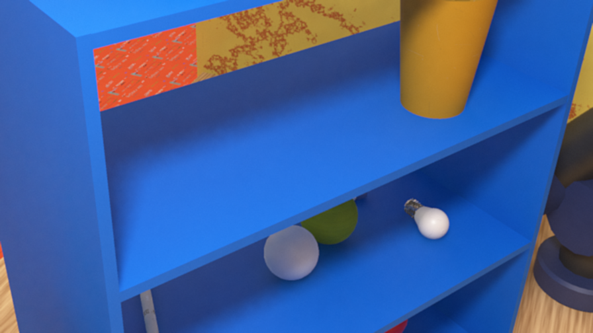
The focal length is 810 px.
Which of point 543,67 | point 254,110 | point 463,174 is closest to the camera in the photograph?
point 254,110

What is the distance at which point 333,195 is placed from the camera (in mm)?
574

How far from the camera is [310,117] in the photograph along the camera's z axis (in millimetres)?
666

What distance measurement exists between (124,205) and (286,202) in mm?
112

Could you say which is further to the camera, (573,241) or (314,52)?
(573,241)

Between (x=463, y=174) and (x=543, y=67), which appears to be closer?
(x=543, y=67)

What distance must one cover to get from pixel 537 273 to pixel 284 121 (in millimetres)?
502

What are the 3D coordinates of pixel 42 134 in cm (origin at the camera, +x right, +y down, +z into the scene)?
(-14.9, -1.9, 47.5)

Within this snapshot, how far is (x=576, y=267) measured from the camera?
0.981m

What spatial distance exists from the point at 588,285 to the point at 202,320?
50.9 centimetres

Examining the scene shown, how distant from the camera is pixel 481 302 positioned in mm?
898

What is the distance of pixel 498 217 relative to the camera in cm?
83.6

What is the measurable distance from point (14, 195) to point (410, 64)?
1.049 ft

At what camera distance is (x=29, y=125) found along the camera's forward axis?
491 mm

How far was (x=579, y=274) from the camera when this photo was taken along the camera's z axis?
3.226 feet

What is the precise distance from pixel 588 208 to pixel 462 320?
0.192 metres

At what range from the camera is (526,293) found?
100.6cm

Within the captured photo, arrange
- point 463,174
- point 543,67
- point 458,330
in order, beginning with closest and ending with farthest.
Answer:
point 543,67
point 463,174
point 458,330

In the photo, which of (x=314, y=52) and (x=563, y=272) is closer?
(x=314, y=52)

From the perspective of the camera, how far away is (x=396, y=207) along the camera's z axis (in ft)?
2.783

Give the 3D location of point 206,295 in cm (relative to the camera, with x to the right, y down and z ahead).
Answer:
(-8.0, 11.6, 72.5)

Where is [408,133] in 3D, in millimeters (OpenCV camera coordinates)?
(90, -27, 651)

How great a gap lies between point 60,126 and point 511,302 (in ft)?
1.881
